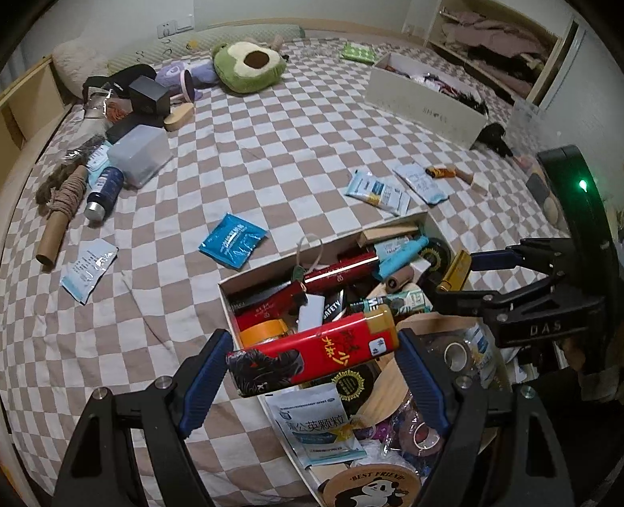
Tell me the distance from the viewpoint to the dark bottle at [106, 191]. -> 28.4 centimeters
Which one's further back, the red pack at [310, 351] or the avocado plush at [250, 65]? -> The avocado plush
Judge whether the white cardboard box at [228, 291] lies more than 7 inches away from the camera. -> Yes
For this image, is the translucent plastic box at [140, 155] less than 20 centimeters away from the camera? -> No
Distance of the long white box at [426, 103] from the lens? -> 46.9 centimeters
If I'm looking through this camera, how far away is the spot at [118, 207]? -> 30.8 centimeters
